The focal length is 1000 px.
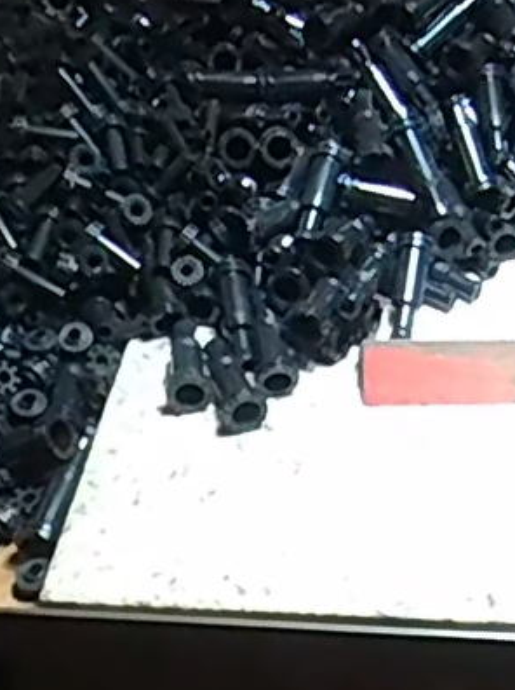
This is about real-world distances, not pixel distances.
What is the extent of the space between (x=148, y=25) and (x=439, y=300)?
0.28m

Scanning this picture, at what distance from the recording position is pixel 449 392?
53.7cm

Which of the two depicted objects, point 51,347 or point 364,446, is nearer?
point 364,446

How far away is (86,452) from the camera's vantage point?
526 millimetres

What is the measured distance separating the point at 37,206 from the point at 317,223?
0.17 m

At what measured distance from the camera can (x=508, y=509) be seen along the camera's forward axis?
18.70 inches

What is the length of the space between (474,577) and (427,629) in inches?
1.28

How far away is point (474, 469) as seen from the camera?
0.50 metres

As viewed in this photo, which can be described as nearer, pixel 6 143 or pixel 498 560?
pixel 498 560

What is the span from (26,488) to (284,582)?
0.510ft

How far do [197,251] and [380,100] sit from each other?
0.17 meters

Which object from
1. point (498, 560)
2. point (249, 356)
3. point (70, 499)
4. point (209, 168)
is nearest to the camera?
point (498, 560)

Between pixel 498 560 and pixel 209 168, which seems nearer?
pixel 498 560

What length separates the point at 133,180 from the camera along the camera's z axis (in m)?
0.61

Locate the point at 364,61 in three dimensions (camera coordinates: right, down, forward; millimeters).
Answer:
(72, -188, 657)

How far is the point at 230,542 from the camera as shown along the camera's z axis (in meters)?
0.47

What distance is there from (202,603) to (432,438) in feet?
0.49

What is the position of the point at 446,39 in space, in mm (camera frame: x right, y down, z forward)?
(131, -211, 678)

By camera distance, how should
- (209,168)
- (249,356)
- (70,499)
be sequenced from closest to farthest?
(70,499), (249,356), (209,168)

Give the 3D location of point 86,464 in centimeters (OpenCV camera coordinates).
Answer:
(-8.8, 6.2, 52.4)

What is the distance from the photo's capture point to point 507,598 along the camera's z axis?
0.44 metres

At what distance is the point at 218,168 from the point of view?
24.65 inches

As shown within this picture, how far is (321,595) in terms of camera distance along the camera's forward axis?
17.67 inches
